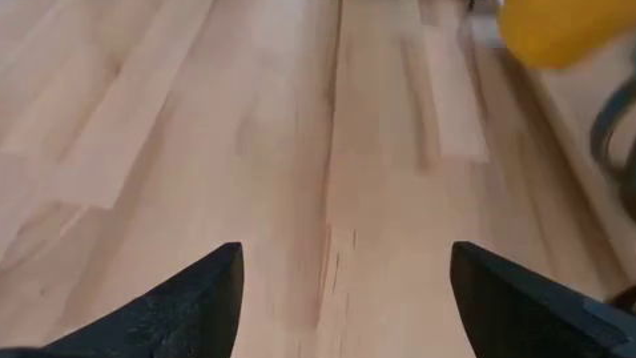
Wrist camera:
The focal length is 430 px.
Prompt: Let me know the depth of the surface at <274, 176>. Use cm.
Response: About 31.6 cm.

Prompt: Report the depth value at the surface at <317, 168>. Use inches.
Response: About 12.9 in from the camera.

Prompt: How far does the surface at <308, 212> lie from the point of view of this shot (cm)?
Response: 30.0 cm, roughly.

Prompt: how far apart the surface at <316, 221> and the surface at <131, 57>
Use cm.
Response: Just about 22.5 cm.

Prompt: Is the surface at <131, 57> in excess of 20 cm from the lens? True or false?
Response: True.

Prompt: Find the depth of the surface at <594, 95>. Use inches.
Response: 14.8 in or so.

